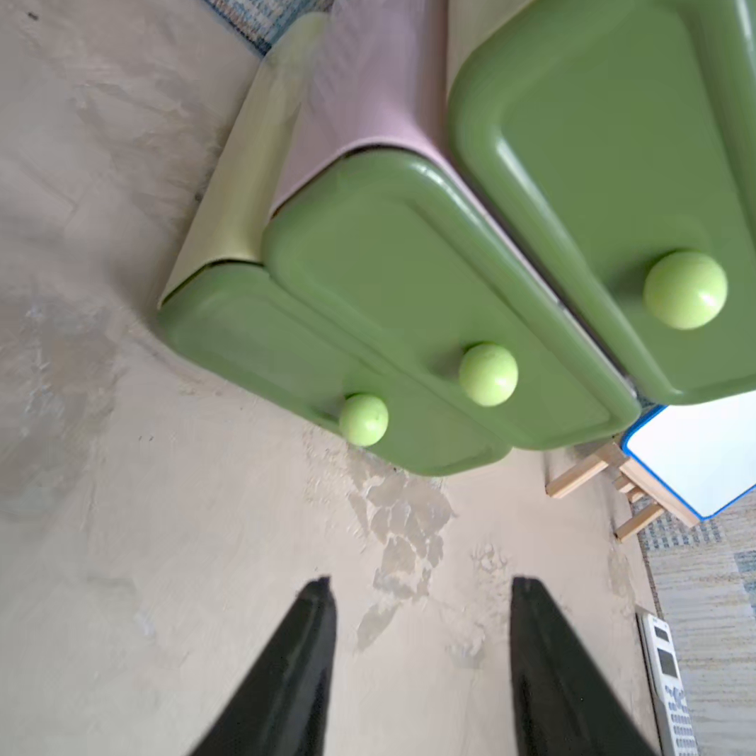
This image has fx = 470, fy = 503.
In this picture, how far from the camera is the round light-green knob at pixel (687,282)?
The round light-green knob at pixel (687,282) sits about 5.8 in away.
Any idea how wide the round light-green knob at pixel (687,282) is?
Around 0.9 in, I'd say.
What's the distance from my viewpoint to the green drawer at pixel (381,246)?
5.9 in from the camera.
